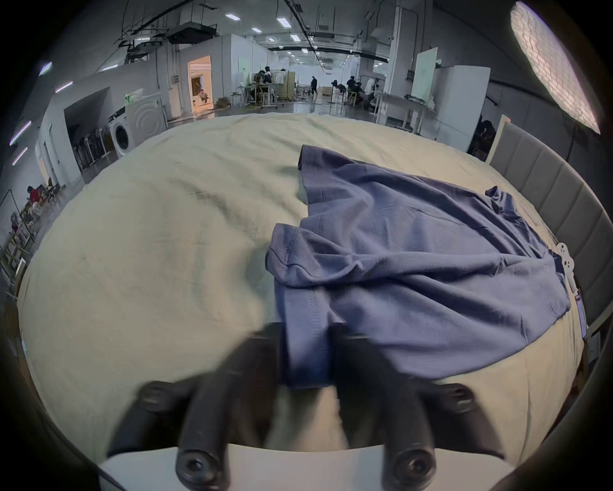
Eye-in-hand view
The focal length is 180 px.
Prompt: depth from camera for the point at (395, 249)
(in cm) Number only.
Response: 14.7

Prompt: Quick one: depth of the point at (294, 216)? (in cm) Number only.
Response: 17.4

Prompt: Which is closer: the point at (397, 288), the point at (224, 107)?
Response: point at (397, 288)

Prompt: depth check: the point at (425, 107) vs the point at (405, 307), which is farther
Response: point at (425, 107)

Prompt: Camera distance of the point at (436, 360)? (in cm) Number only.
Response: 9.0

